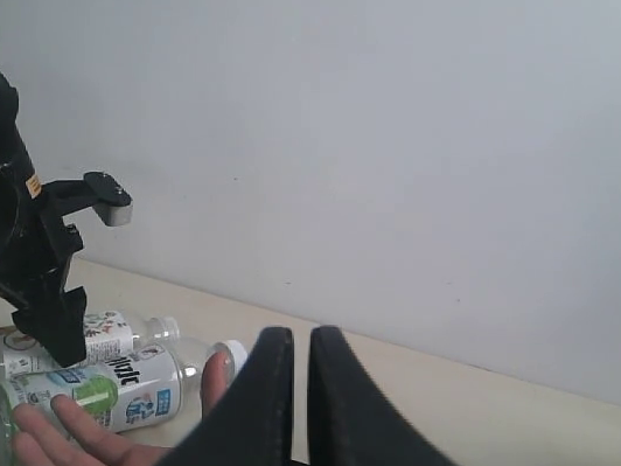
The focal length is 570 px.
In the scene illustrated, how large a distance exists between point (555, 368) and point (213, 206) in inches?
18.45

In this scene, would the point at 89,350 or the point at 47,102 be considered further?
the point at 47,102

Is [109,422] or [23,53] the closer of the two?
[109,422]

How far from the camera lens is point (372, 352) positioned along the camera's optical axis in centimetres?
72.3

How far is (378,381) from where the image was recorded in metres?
0.665

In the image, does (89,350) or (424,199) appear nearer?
(89,350)

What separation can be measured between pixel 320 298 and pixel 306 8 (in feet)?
1.169

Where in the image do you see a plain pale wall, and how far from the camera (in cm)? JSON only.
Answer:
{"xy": [418, 127], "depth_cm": 65.4}

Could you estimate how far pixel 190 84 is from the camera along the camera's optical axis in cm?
69.0

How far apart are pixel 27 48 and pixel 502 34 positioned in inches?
22.46

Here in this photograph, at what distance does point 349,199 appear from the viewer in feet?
2.294

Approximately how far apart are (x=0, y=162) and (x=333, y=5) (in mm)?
396

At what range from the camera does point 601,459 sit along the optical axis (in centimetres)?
61.4

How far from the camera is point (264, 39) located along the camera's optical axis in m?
0.654

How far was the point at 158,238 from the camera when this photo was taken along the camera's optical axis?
0.773 meters

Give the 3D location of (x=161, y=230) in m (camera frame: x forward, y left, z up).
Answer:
(0.768, 0.199, 0.003)

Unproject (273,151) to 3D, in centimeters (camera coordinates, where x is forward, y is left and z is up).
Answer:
(69.8, 4.5, 10.0)

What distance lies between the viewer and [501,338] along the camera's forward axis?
72.1 cm
